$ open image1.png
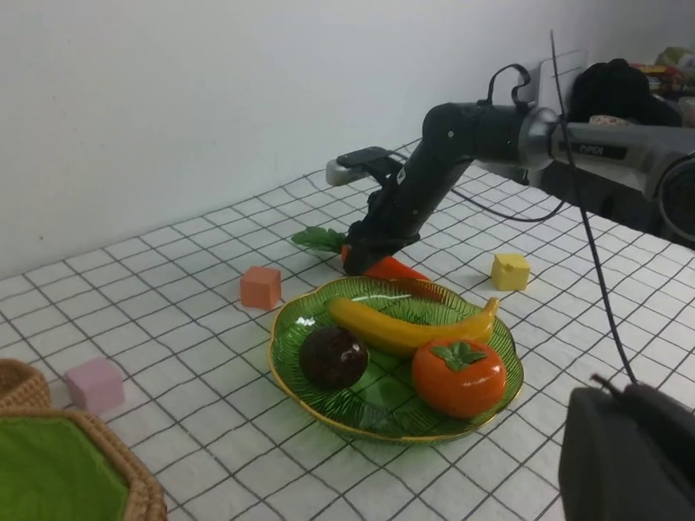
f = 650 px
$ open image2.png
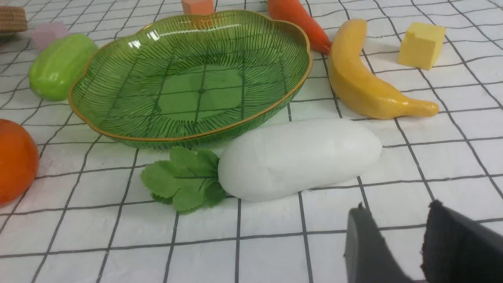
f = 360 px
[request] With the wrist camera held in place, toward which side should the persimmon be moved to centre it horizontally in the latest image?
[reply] right
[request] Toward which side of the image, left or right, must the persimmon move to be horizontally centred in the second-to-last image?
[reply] left
